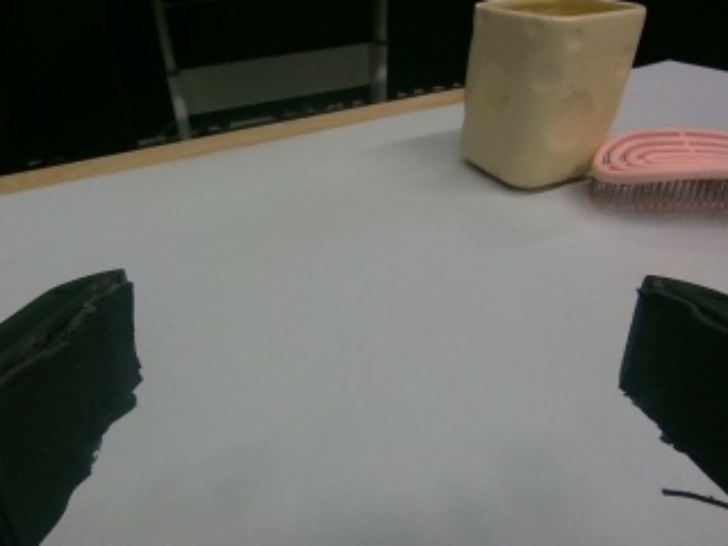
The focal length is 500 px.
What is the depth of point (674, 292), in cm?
7.8
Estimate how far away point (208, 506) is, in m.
0.169
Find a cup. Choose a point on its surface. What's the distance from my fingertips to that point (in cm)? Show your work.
Where the fingertips would meet: pixel (374, 306), depth ~ 11.4 cm
Cup: pixel (551, 46), depth ~ 28.4 cm
Forward = object depth - fingertip depth = 28.4 - 11.4 = 17.0 cm
Right of the fingertips ~ 11.7 cm
Down from the fingertips ~ -13.9 cm
Distance = sqrt(forward**2 + right**2 + down**2) = sqrt(17.0**2 + 11.7**2 + (-13.9)**2) = 24.9 cm
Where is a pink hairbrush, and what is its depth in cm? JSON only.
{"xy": [665, 169], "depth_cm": 29.2}
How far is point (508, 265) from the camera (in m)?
0.276
